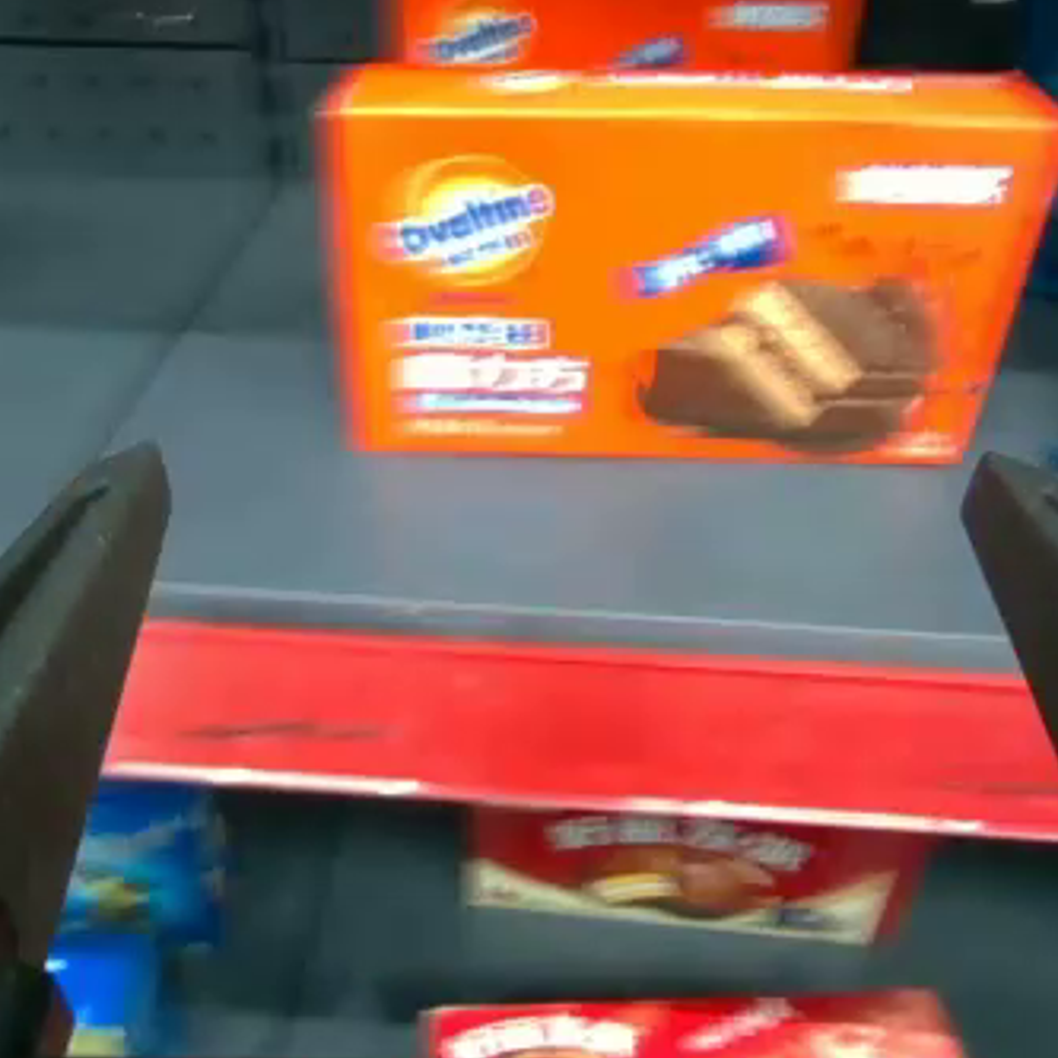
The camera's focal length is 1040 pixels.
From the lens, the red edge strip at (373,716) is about 261 millimetres away.
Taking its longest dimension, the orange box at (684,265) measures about 184 millimetres.
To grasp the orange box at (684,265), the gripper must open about 106 millimetres.
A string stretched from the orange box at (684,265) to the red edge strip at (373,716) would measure 143 millimetres.
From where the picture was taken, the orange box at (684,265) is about 277 millimetres away.
